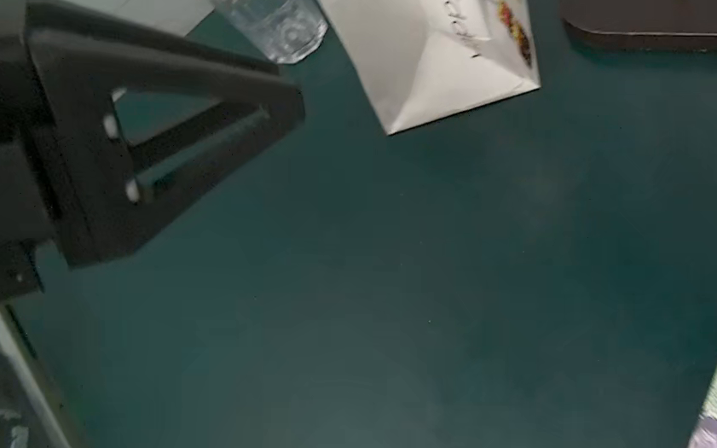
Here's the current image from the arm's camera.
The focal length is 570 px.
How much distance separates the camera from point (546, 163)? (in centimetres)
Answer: 43.6 centimetres.
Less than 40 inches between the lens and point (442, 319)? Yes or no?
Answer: yes
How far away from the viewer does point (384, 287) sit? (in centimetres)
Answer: 45.8 centimetres or so.
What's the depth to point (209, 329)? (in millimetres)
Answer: 523 millimetres from the camera.
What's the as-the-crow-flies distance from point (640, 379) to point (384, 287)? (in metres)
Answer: It's about 0.205 metres.
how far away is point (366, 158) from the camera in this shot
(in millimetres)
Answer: Maybe 534 millimetres.
